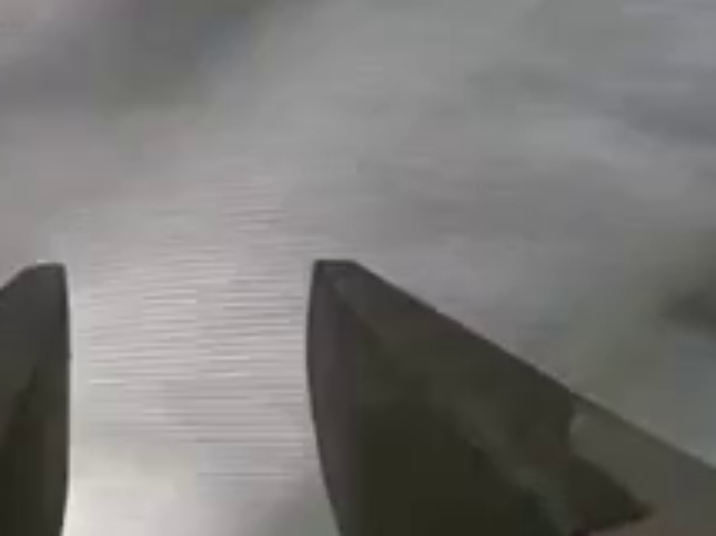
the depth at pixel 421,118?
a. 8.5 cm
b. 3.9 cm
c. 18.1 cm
c.
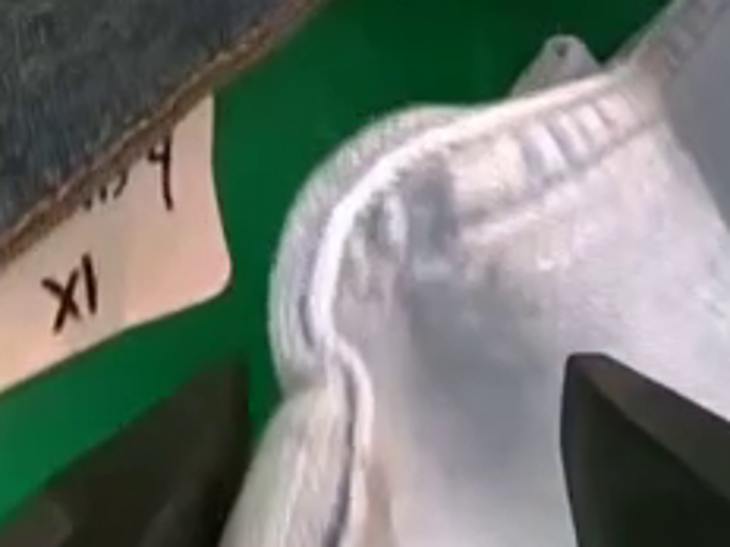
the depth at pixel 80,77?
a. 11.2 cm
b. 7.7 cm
a.
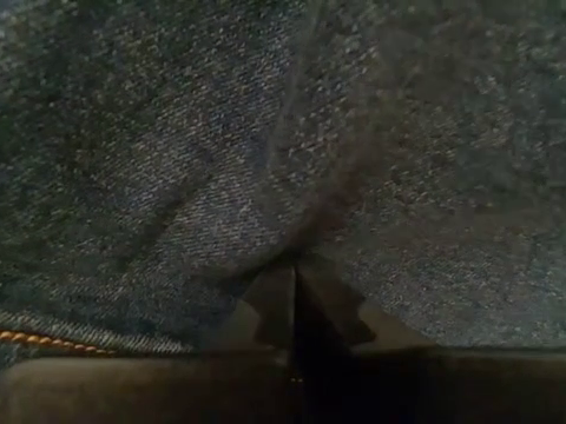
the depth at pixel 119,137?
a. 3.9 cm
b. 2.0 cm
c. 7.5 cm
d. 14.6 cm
c.
